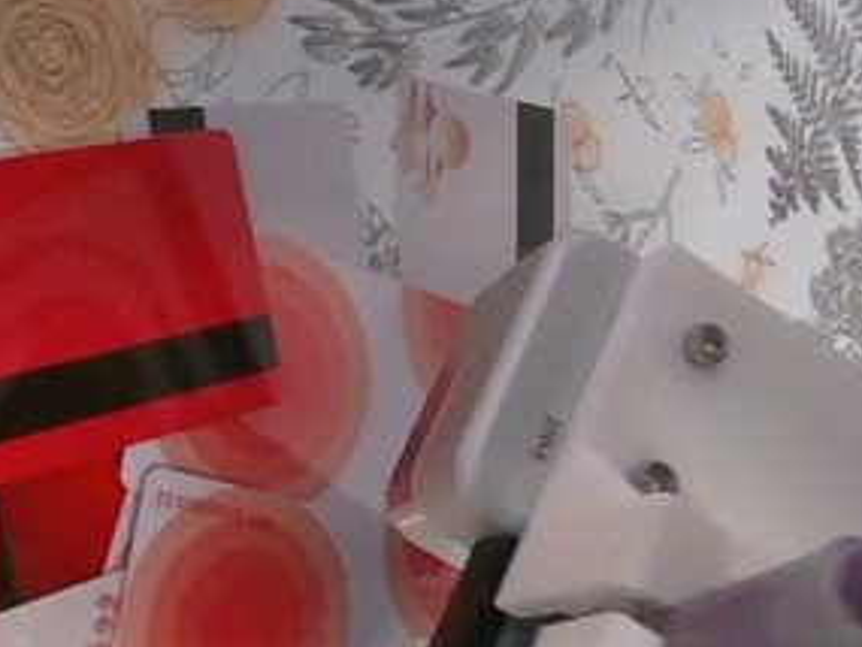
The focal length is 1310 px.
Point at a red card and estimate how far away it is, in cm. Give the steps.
Pixel: (34, 285)
Edge pixels: (6, 161), (72, 463)
Apparent size = √((72 - 6)² + (463 - 161)²) = 309 px
Real size ≈ 5.3 cm
Distance = focal length × real size / apparent size = 1310 × 5.3 / 309 = 22.5 cm
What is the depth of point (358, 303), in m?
0.27
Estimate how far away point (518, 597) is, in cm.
14.6
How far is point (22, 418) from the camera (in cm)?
22.7
